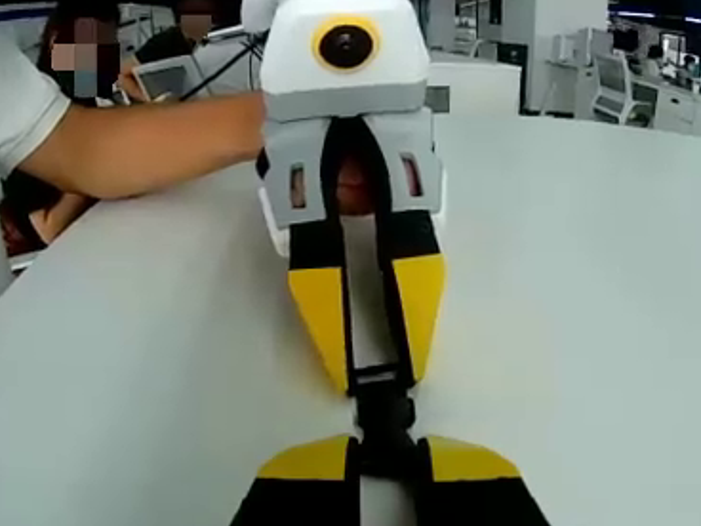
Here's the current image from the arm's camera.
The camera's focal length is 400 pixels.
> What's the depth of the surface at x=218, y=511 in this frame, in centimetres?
11.4cm
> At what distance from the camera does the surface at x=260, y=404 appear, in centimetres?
15.6cm
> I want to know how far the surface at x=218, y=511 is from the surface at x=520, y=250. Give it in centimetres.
22.4cm
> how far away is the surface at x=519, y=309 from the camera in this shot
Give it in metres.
0.193m
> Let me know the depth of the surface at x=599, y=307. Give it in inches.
7.3in
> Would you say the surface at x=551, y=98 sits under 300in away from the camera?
yes
